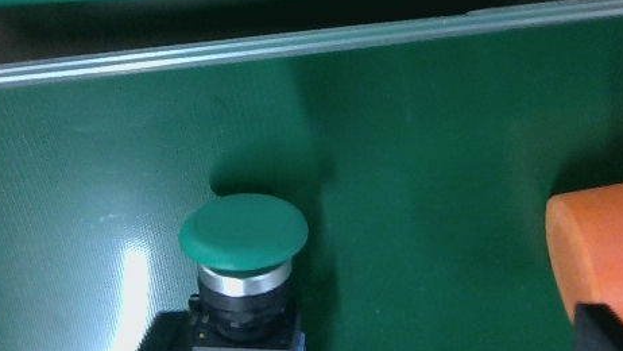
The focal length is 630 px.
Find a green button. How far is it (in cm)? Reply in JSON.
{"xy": [240, 232], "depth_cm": 18.4}
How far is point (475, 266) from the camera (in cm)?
21.1
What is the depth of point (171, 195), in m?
0.203
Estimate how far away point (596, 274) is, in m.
0.172
